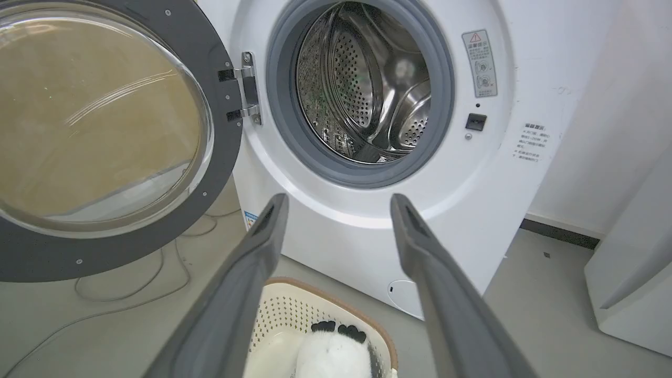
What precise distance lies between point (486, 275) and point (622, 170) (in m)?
0.586

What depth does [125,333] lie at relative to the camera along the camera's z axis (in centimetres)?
57.3

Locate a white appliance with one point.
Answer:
[630,288]

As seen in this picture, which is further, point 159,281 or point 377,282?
point 159,281

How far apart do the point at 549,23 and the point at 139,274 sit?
98.9cm

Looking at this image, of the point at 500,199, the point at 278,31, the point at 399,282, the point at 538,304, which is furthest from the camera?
the point at 538,304

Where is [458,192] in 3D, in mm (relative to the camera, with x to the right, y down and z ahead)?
(192, 10, 401)

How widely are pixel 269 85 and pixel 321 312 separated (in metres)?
0.452

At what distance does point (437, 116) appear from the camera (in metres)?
0.366

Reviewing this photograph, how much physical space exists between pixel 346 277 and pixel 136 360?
0.484 m

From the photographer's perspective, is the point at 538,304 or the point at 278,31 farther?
the point at 538,304

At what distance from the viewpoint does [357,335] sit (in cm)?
45.8

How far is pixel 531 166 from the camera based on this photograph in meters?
0.323

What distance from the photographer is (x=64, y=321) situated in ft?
1.923

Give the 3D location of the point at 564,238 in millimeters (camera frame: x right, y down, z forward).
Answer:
(740, 168, 810)

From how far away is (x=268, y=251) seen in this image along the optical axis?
8.7 cm

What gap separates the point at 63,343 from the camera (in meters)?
0.544

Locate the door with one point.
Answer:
[225,157]

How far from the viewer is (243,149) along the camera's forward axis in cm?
59.1
